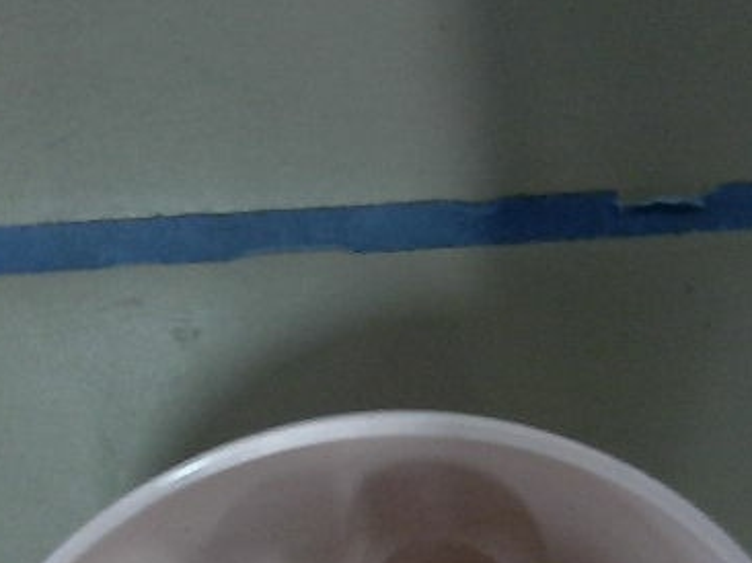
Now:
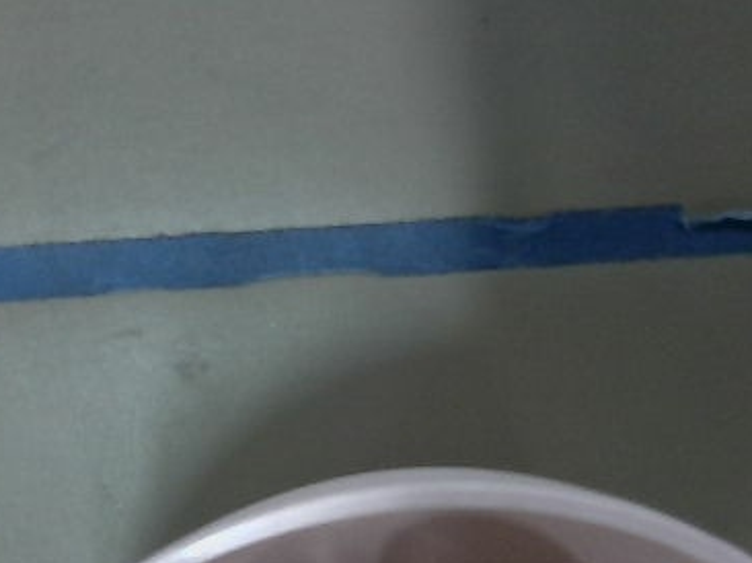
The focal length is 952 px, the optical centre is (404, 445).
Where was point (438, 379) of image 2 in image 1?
[404, 344]
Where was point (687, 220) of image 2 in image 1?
[621, 204]
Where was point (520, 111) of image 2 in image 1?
[474, 108]
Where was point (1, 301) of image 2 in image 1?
[16, 273]
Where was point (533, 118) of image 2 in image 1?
[485, 113]
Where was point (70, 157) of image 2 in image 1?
[79, 146]
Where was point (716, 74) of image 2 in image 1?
[645, 77]
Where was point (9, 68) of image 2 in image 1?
[25, 68]
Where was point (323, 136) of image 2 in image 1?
[302, 129]
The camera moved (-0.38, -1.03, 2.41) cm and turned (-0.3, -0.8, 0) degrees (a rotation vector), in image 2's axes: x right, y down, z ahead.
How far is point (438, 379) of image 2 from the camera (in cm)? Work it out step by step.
In image 1: (404, 344)
Lens distortion: small
Without the rotation = (404, 344) rotated by (0.3, 0.8, 0) degrees = (417, 339)
Parallax in y = 339 - 379 = -40 px
Pixels from centre = 339 - 445 = -106 px
Depth = (focal length * move down - pixels from centre * move ahead) / parallax = (952 * (-1.03) - (-106) * 2.41) / (-40) = (-980.56 - (-255.46)) / (-40) = -725.1 / (-40) = 18.1 cm
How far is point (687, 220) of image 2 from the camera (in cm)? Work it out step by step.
In image 1: (621, 204)
Lens distortion: small
Without the rotation = (621, 204) rotated by (0.3, 0.8, 0) degrees = (635, 198)
Parallax in x = 635 - 687 = -52 px
Pixels from centre = 635 - 404 = 231 px
Depth = (focal length * move right - pixels from centre * move ahead) / parallax = (952 * (-0.38) - 231 * 2.41) / (-52) = (-361.76 - 556.71) / (-52) = -918.47 / (-52) = 17.7 cm
